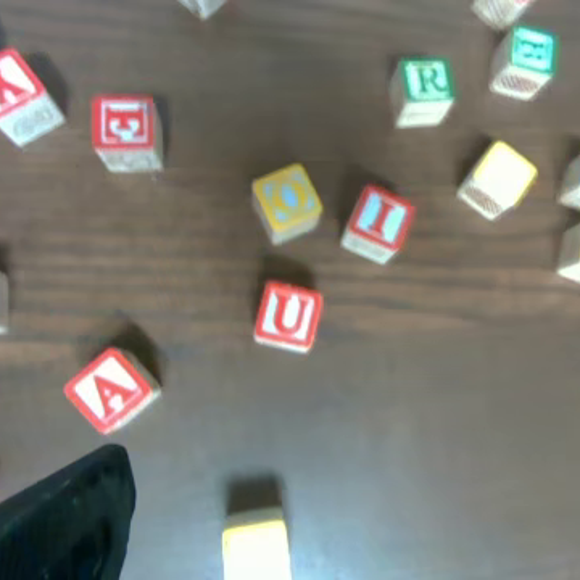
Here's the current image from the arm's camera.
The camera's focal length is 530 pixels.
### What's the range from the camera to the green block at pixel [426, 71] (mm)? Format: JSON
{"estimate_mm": 311}

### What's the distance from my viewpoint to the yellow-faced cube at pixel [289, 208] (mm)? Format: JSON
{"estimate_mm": 280}

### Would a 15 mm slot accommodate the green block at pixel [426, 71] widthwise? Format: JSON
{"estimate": false}

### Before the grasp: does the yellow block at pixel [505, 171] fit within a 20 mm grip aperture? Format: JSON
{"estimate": false}

